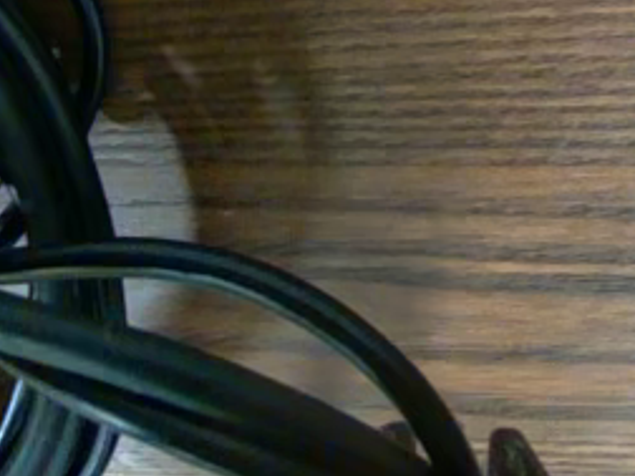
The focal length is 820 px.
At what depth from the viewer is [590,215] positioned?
103 mm

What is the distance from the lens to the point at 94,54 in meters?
0.115

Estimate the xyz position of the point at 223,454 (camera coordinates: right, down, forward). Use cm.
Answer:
(-0.8, 2.0, 7.9)

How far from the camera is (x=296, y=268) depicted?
0.393 feet

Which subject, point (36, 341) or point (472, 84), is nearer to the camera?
point (36, 341)

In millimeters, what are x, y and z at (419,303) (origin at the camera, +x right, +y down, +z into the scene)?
(15, 9, 115)

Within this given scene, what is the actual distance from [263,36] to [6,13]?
0.031 m

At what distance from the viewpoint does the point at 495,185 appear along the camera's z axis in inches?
4.18

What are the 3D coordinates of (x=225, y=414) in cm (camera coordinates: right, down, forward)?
(-0.8, 1.6, 7.9)

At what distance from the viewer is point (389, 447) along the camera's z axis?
0.273 ft

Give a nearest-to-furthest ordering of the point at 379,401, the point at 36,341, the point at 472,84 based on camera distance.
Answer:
1. the point at 36,341
2. the point at 472,84
3. the point at 379,401

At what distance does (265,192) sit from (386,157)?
0.018 meters

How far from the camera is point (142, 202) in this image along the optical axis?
12.4 centimetres

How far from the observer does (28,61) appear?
0.345ft

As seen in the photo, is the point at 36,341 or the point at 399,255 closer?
the point at 36,341

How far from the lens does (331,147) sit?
112mm

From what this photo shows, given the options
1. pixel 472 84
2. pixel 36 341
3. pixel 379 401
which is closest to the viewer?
pixel 36 341

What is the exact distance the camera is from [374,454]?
0.273 ft

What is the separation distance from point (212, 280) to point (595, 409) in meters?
0.055

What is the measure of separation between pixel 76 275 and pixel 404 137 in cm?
4.3

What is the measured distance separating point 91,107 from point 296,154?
0.029 m
